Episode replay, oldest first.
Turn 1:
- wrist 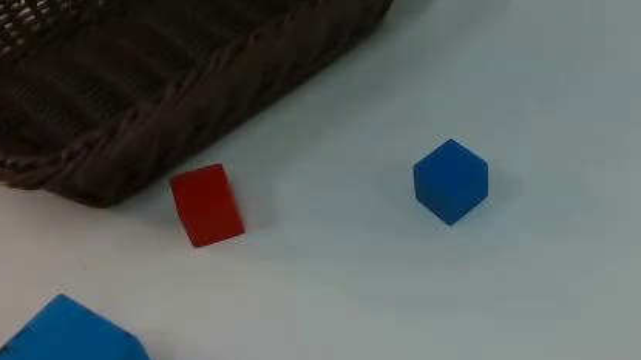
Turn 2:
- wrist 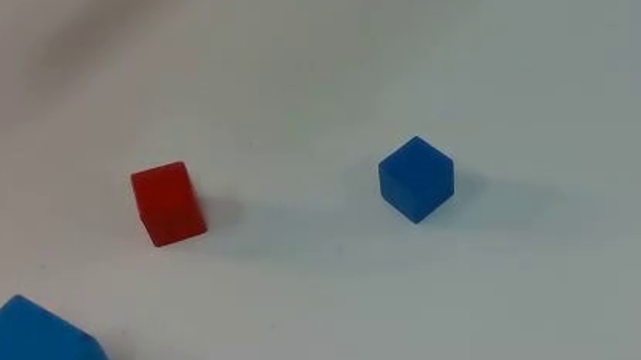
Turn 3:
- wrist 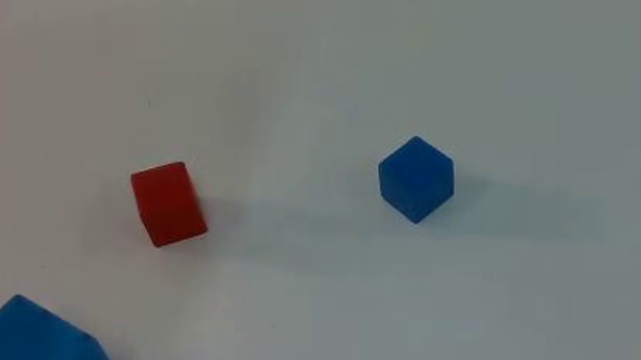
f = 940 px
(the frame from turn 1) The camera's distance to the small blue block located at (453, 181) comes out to 489 millimetres.
